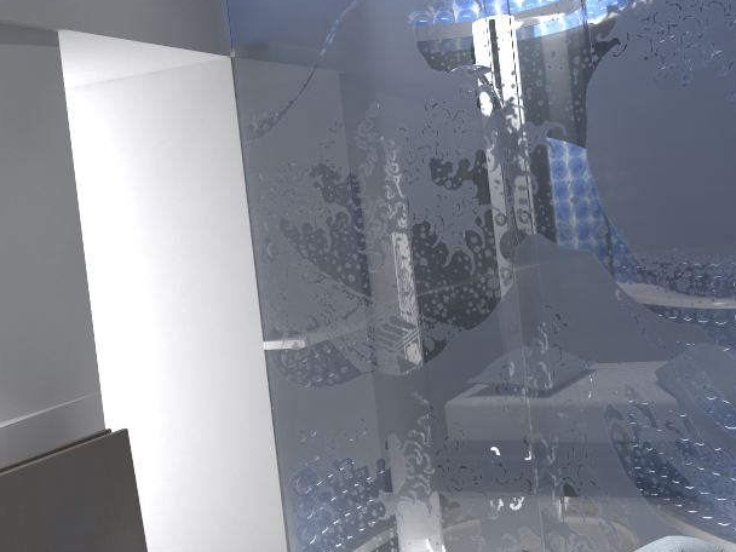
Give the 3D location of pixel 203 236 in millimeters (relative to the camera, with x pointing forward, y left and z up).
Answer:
(4214, 645, 155)

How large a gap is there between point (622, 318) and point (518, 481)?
0.69 meters

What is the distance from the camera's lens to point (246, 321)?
417 cm

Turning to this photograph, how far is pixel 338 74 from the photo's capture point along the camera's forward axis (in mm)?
3868

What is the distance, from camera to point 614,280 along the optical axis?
3.50 meters

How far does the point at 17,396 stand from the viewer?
2974mm

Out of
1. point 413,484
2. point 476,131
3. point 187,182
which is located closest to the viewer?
point 476,131

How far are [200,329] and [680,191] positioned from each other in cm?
194

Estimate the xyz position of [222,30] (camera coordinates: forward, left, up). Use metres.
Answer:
(4.04, 0.55, 0.93)

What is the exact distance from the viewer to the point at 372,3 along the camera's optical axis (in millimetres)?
3782

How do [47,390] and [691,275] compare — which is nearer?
[47,390]

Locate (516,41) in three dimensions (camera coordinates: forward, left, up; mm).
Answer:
(3550, -493, 779)

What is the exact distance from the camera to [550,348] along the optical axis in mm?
3613

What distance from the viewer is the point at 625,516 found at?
11.7 ft

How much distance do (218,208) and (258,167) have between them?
0.26 m

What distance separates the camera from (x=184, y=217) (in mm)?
4244

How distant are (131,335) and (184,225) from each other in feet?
1.76

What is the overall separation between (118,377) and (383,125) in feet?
5.22

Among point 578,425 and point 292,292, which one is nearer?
point 578,425

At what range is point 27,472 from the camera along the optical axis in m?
2.69

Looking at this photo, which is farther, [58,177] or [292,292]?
[292,292]

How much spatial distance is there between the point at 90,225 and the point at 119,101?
535mm

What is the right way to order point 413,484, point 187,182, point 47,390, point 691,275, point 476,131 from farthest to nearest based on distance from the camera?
point 187,182 > point 413,484 > point 476,131 > point 691,275 > point 47,390
